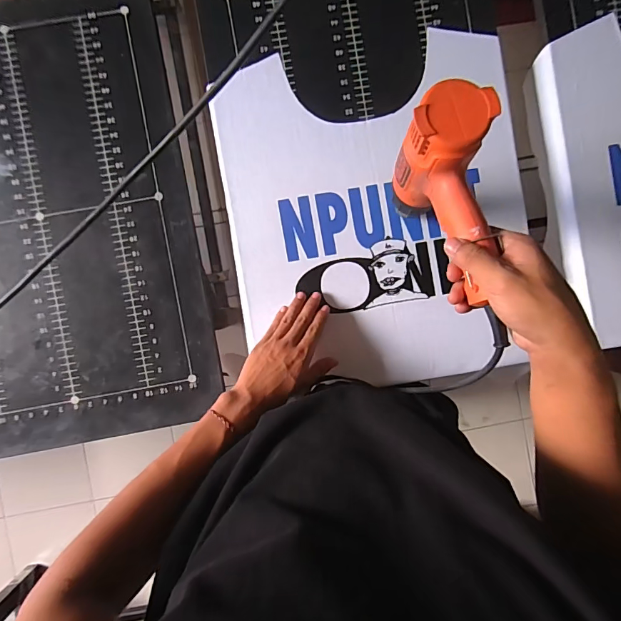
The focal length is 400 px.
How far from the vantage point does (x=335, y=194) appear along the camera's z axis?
551mm

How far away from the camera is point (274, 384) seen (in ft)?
1.55

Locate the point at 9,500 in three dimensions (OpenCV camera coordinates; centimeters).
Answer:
(-115.4, 72.9, 153.4)

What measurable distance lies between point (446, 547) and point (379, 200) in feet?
1.40

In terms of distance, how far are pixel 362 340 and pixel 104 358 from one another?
35.2cm

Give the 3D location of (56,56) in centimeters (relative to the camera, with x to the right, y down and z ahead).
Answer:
(-33.8, -33.7, 53.1)

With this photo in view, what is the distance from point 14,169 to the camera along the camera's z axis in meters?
0.54

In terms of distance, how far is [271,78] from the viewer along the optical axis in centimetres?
54.4

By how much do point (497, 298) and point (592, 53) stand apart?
0.48 metres

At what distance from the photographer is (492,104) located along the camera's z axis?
31.9 cm

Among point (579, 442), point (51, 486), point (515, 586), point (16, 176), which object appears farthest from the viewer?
point (51, 486)

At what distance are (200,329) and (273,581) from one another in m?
0.38

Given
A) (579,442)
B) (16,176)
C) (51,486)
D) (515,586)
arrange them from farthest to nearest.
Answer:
(51,486) > (16,176) > (579,442) > (515,586)

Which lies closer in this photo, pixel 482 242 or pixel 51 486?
pixel 482 242

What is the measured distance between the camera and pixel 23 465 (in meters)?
1.55

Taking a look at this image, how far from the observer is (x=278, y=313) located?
540 mm

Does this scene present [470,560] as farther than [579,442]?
No

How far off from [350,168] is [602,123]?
14.13 inches

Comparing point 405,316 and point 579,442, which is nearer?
point 579,442

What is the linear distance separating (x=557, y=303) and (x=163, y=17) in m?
1.60

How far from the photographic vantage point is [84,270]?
540mm

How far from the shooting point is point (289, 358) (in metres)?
0.49

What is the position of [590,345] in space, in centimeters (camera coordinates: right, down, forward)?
(20.7, 2.6, 29.6)
